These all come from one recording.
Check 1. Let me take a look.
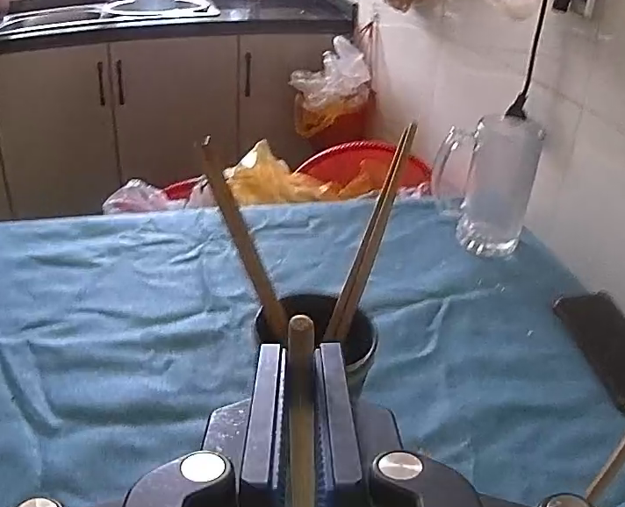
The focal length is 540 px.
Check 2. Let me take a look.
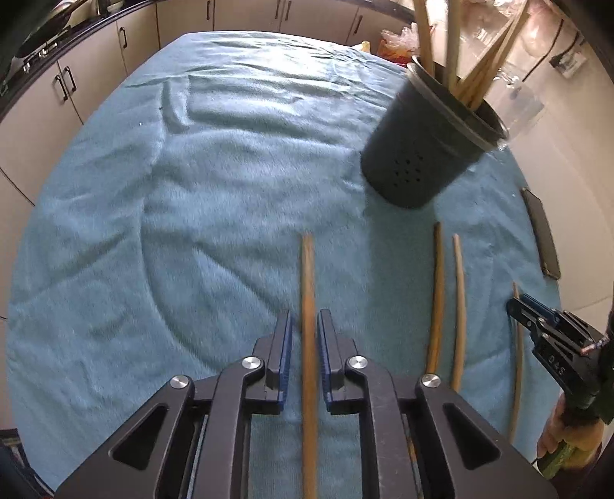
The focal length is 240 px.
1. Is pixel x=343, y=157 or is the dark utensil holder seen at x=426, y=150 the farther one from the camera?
Pixel x=343, y=157.
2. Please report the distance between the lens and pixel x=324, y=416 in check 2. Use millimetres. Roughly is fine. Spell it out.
One hundred fourteen millimetres.
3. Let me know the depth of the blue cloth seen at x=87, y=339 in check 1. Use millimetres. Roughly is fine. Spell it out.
Four hundred fifty-nine millimetres.
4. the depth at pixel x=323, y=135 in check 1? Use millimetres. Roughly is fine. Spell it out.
One thousand four hundred forty-two millimetres.
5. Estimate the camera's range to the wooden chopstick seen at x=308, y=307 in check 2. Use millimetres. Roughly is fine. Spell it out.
One hundred thirty-four millimetres.
